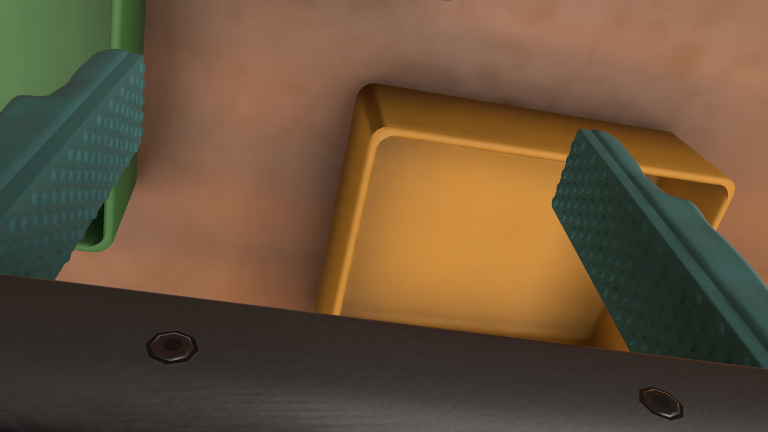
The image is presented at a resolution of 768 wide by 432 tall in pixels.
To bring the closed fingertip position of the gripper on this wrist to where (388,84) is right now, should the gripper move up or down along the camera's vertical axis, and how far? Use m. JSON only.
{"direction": "up", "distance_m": 0.037}

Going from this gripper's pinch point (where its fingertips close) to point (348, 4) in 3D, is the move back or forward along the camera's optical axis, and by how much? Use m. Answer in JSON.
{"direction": "forward", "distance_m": 0.111}

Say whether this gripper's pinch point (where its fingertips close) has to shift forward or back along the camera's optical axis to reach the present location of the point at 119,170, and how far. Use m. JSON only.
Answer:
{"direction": "back", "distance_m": 0.021}

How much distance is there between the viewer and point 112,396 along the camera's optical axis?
61 millimetres

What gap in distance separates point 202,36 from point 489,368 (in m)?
0.253

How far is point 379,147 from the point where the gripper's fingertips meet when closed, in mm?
140

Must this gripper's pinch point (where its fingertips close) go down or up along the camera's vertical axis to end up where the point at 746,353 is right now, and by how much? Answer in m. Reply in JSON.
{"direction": "down", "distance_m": 0.042}

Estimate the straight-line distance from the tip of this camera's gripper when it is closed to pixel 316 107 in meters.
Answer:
0.136

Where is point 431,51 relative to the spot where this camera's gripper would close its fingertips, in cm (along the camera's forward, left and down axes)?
(12.5, -2.7, -5.1)

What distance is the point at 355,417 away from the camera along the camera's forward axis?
0.064 meters

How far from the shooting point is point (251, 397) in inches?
2.52

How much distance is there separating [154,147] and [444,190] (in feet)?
0.442

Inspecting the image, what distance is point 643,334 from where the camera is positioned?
0.139 metres

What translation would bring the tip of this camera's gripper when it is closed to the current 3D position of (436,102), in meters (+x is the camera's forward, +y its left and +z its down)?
(0.119, -0.028, -0.028)

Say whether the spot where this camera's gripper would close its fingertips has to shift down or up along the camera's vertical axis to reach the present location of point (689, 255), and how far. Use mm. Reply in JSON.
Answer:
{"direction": "down", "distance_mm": 28}

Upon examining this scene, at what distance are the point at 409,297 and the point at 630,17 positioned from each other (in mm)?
171

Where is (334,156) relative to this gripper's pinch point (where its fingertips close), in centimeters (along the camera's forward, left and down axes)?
(14.4, 1.7, -0.7)

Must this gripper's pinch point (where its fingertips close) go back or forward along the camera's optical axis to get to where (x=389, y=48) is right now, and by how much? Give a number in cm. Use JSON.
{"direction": "forward", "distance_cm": 12.2}

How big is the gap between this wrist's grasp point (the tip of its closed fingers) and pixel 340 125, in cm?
13.9

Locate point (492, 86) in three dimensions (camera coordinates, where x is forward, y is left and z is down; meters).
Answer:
(0.321, -0.049, -0.059)
